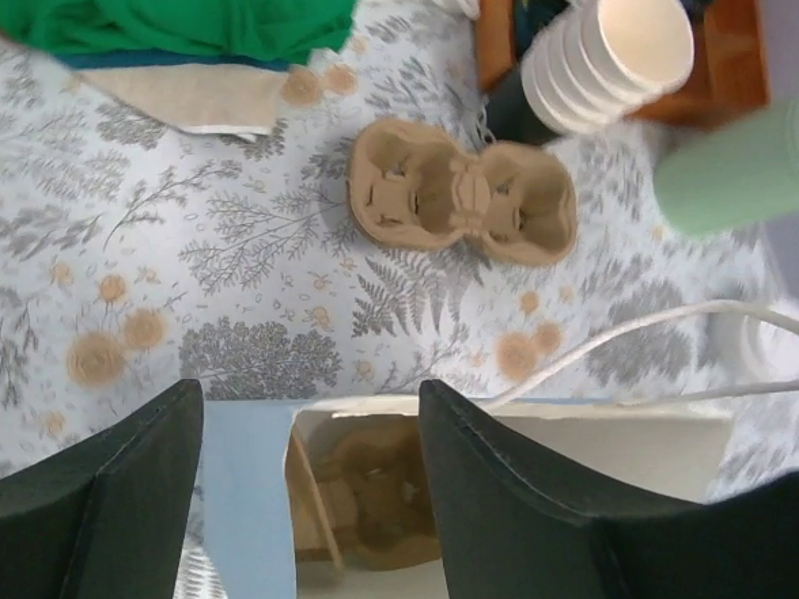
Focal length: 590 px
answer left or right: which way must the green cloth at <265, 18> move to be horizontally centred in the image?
right
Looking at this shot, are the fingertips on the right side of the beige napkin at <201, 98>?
yes
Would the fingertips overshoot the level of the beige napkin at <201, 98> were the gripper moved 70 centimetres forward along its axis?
yes
